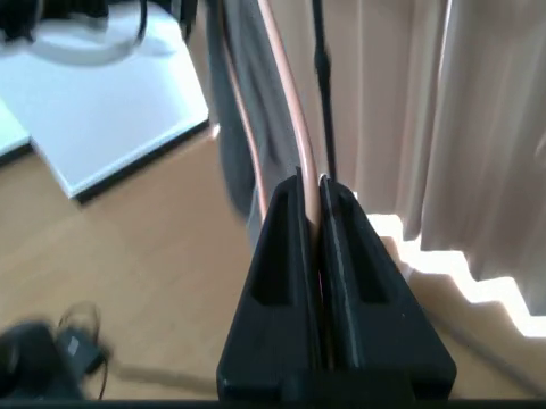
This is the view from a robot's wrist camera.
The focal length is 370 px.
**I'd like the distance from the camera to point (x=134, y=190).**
1.79 meters

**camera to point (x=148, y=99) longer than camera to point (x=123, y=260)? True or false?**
true

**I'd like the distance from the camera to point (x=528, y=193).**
0.79 meters

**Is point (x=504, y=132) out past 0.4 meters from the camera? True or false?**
true

